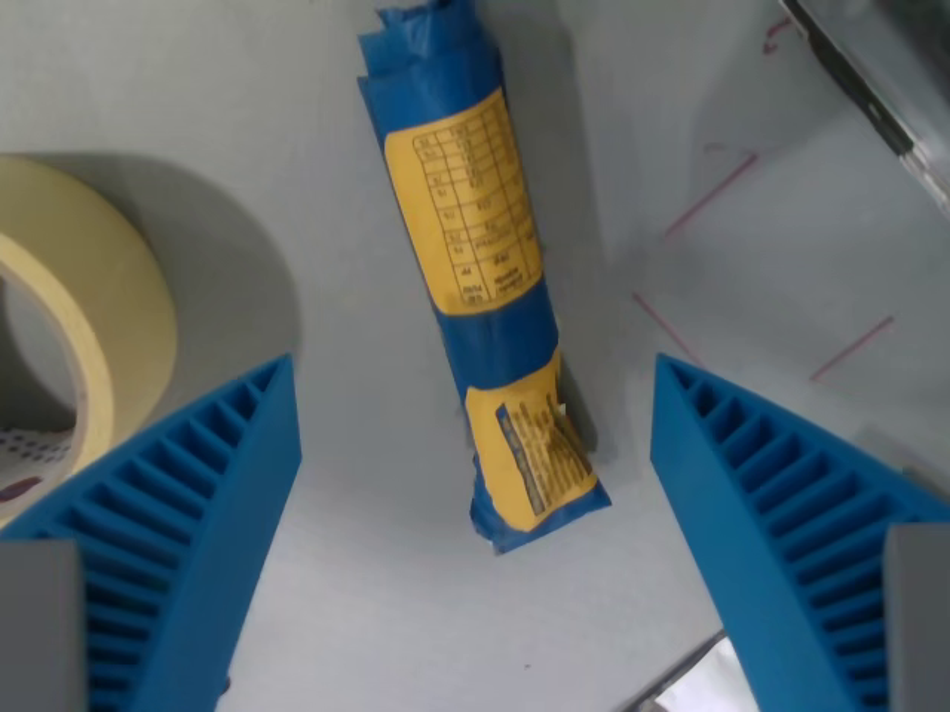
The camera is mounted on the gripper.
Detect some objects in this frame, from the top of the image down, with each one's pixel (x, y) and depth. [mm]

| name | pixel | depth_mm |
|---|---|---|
| clear plastic container | [895, 54] | 222 |
| blue and yellow tube | [432, 91] | 210 |
| masking tape roll | [104, 294] | 229 |

